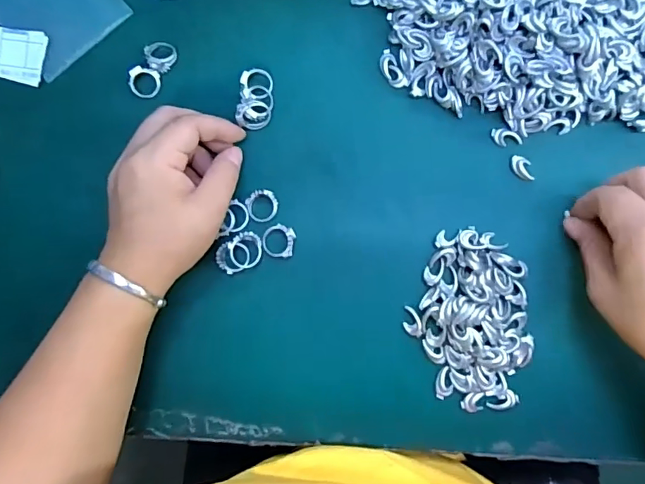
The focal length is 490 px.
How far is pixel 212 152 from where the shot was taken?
33.9 centimetres

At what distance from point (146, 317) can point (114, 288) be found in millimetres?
29

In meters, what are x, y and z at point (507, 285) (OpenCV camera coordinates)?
(0.123, 0.028, 0.320)

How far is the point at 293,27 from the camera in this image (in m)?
0.347

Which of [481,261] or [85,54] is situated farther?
[85,54]

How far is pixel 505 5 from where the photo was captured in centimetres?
30.1

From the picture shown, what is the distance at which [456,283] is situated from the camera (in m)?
0.324

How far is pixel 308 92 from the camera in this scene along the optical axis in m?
0.344

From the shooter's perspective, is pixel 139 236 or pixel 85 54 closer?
pixel 139 236

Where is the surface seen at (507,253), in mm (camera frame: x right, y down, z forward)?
(126, 7, 326)

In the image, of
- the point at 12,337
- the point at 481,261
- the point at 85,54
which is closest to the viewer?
the point at 481,261

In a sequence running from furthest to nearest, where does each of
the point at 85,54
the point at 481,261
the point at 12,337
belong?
the point at 12,337, the point at 85,54, the point at 481,261

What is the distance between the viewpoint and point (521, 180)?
1.071 ft

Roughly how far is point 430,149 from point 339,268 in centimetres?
10.3

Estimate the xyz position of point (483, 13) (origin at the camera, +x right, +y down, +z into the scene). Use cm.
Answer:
(10.7, -15.2, 30.7)

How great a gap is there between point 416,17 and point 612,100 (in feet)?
0.467

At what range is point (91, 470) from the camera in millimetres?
297

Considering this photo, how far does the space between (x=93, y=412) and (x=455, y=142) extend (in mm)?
281

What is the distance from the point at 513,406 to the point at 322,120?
22.9 cm

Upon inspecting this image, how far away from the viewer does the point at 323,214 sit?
33.5cm

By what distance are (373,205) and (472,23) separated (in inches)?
5.48

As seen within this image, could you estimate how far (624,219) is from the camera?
254mm

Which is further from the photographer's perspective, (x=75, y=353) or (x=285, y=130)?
(x=285, y=130)
